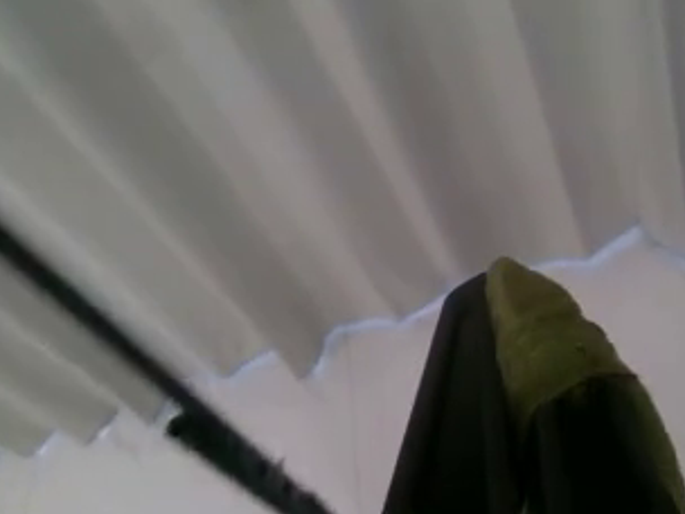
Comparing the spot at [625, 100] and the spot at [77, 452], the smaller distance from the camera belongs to the spot at [625, 100].
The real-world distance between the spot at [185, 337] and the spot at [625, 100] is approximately 3ft.
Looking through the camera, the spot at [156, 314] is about 5ft away.
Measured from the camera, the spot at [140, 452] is 5ft away.
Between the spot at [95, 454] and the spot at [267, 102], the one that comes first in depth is the spot at [267, 102].
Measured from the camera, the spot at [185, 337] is 5ft away.
